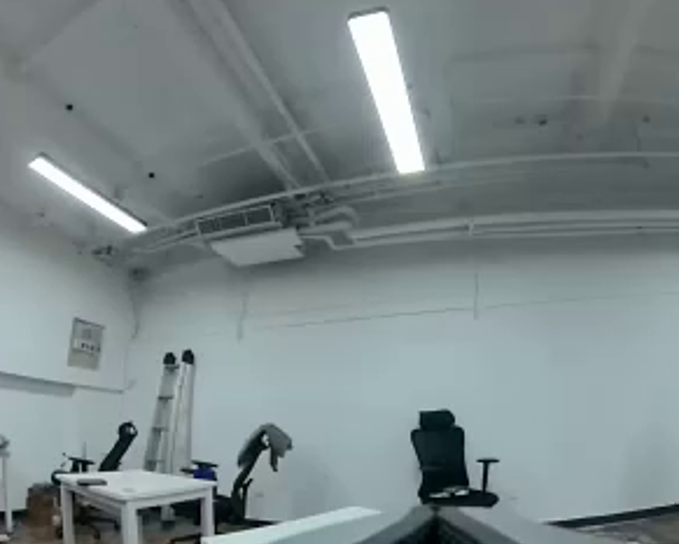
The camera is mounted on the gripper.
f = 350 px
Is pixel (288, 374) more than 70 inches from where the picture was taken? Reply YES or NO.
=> YES
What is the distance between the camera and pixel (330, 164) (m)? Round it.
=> Roughly 3.69 metres.
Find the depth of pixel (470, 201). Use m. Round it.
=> It's about 3.61 metres away.
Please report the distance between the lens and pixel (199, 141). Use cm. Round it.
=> Maybe 331 centimetres.
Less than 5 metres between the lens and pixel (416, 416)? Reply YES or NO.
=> YES
